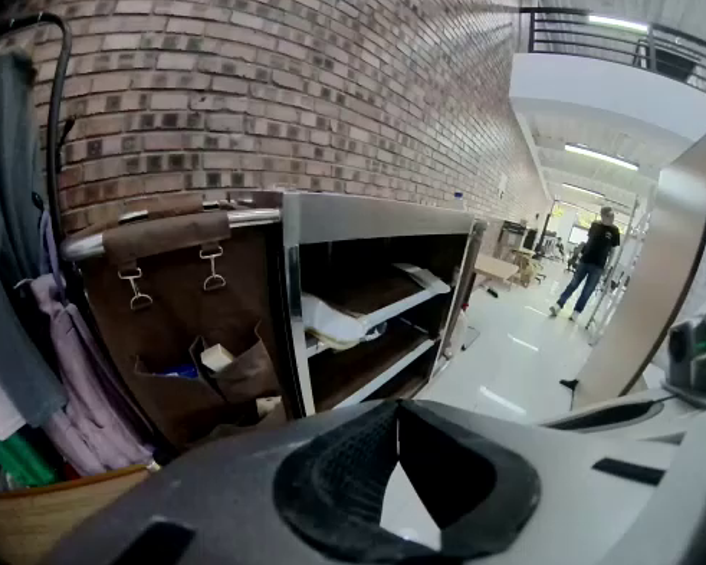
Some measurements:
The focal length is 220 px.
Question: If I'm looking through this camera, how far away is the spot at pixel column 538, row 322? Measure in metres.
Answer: 2.14

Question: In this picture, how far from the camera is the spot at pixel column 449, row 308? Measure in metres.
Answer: 0.94

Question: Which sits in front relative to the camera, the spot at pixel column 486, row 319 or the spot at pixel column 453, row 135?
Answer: spot at pixel column 453, row 135

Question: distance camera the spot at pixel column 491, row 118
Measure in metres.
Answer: 1.58

